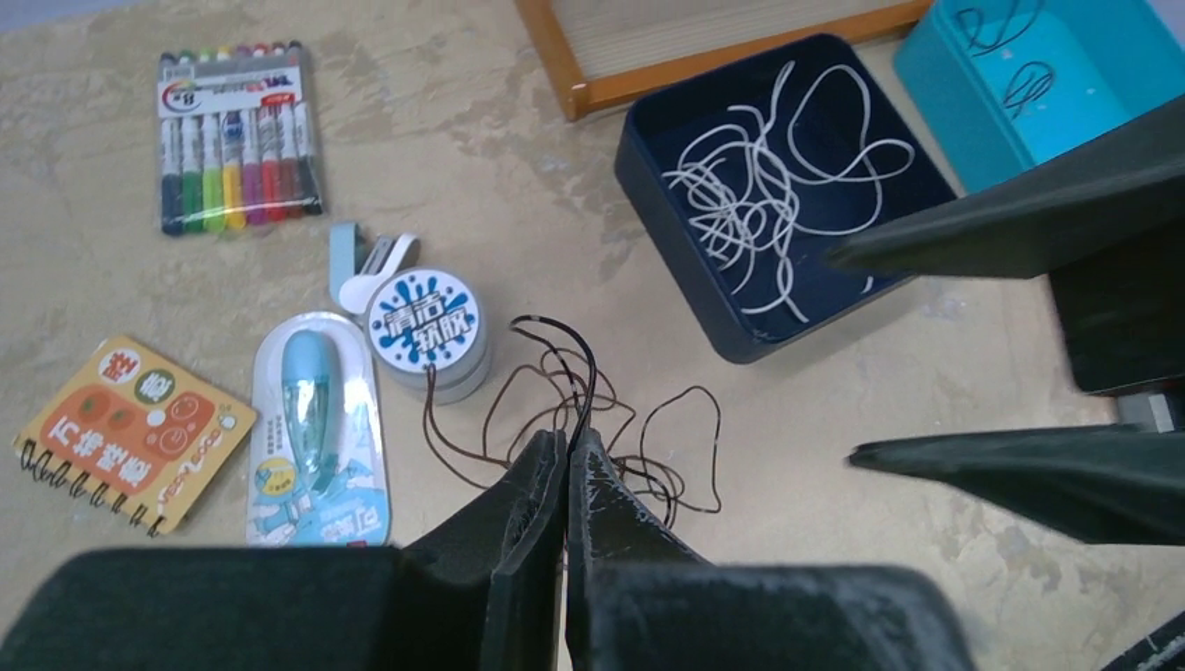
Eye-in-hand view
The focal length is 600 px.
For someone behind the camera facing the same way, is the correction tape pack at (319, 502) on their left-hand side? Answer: yes
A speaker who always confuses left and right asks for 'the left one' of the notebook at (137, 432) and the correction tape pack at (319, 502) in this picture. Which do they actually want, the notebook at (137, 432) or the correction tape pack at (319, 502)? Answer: the correction tape pack
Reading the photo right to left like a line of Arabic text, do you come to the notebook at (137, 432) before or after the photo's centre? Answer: after
